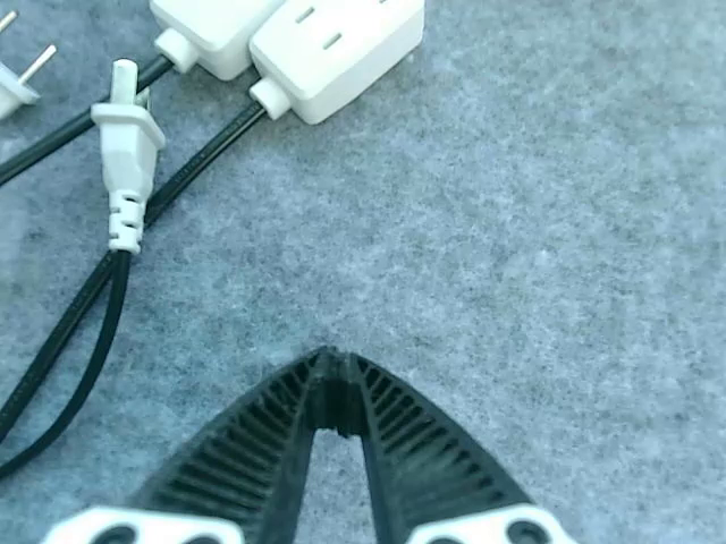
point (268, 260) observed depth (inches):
5.9
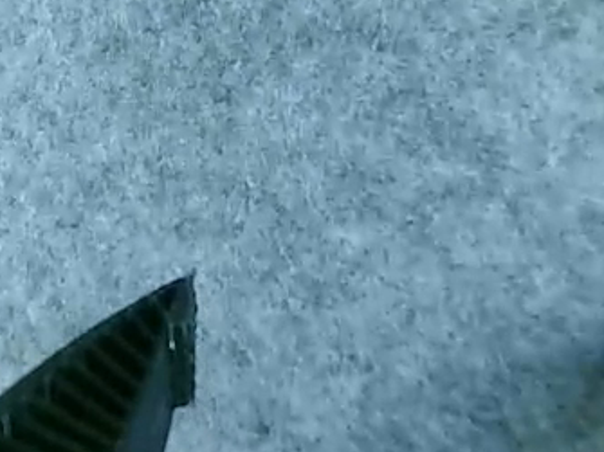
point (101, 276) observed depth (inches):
5.5
